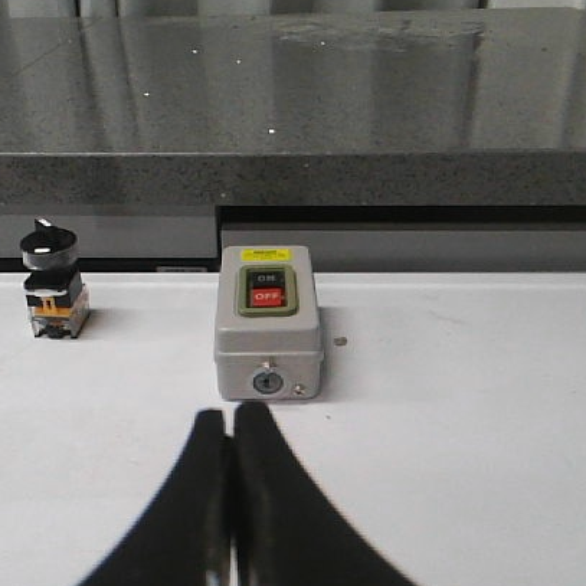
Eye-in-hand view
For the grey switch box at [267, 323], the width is 5.5 centimeters.
